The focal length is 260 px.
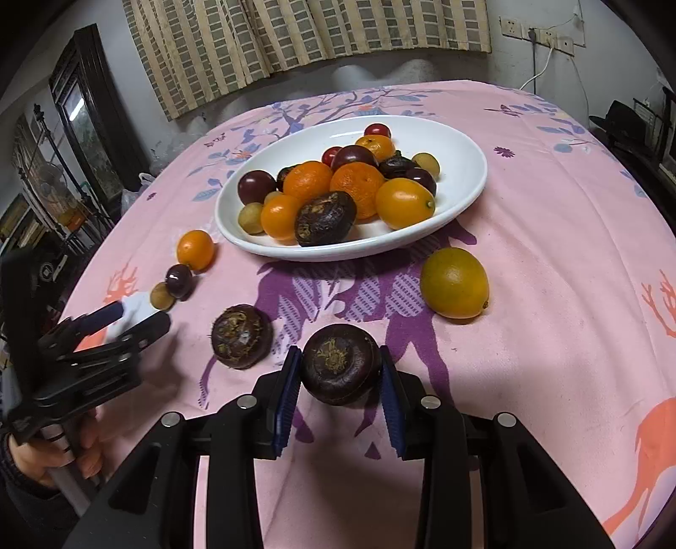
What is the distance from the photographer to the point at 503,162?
8.65 inches

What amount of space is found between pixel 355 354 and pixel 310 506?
0.085 meters

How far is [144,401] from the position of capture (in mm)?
149

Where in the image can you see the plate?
(465, 169)

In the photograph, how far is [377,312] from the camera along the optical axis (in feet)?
0.510

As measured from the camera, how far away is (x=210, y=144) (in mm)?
484

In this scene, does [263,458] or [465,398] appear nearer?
[263,458]

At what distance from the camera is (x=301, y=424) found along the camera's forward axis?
12.4 cm

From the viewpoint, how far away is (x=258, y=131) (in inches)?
17.17

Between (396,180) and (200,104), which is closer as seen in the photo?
(396,180)

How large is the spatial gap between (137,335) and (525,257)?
0.889ft

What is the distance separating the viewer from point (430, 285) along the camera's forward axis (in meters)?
0.131

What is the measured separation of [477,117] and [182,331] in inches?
18.89

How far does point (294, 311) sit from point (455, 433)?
0.416 feet

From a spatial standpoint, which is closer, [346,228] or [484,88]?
[346,228]

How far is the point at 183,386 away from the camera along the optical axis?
152 millimetres

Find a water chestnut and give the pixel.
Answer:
[340, 368]

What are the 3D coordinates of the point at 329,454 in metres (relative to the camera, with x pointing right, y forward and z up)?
(-0.005, 0.111, -0.083)

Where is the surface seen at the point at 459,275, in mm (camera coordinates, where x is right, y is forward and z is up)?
(60, 122, 6)
